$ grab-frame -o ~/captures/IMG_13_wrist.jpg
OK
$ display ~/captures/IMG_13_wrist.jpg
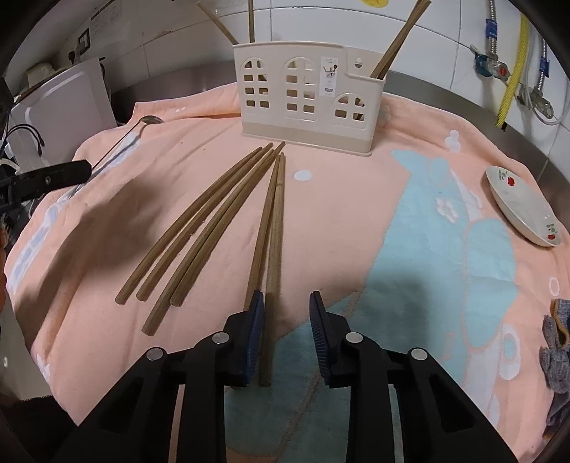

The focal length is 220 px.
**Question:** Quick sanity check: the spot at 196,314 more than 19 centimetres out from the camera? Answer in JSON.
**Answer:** {"result": false}

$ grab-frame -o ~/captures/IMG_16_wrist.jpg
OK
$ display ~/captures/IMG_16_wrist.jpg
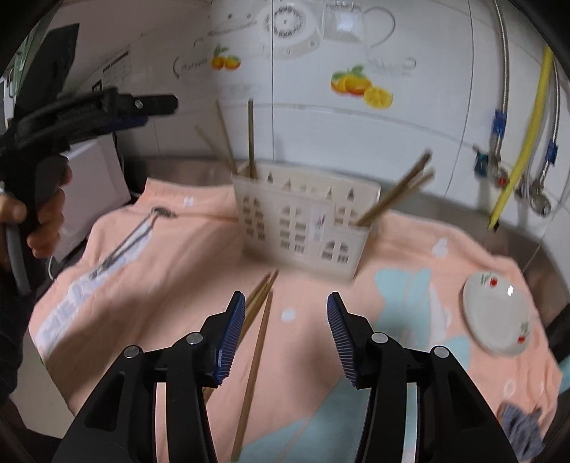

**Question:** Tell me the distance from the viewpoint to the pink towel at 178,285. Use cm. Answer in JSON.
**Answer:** {"result_cm": 31.3}

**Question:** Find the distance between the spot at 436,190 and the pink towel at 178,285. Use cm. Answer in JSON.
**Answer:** {"result_cm": 46.5}

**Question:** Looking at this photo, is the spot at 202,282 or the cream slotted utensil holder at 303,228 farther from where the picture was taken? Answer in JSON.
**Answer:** {"result": "spot at 202,282"}

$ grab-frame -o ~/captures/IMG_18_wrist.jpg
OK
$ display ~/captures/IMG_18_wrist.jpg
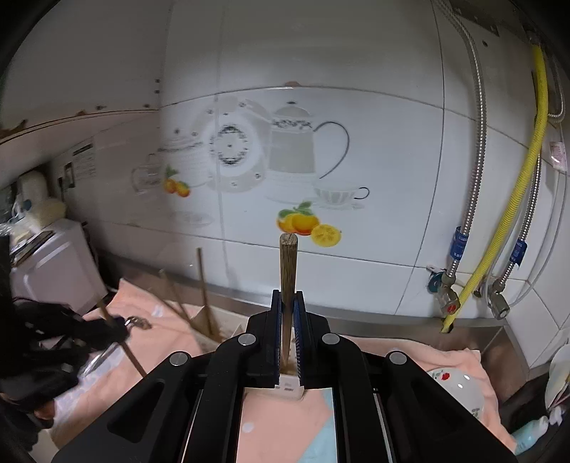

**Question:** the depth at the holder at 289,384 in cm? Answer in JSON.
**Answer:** {"result_cm": 28.4}

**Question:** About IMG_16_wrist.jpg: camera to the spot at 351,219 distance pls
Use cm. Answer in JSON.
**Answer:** {"result_cm": 30.7}

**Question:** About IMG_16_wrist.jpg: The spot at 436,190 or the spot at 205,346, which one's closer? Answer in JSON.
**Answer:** {"result": "spot at 205,346"}

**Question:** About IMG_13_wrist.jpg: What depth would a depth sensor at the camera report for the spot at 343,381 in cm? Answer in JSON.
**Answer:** {"result_cm": 6.4}

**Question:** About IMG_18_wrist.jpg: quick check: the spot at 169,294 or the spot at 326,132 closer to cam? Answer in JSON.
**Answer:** {"result": "spot at 326,132"}

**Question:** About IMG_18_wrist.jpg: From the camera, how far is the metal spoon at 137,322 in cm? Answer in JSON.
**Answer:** {"result_cm": 41.2}

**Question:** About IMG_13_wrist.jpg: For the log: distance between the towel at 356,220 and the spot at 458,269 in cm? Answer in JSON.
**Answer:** {"result_cm": 10.7}

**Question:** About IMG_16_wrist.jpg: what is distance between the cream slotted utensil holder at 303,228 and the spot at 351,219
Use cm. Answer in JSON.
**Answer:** {"result_cm": 7.9}

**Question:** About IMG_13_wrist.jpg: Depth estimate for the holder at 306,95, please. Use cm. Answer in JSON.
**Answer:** {"result_cm": 22.0}

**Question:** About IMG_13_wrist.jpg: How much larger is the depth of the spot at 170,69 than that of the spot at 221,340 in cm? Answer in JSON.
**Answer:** {"result_cm": 26.1}

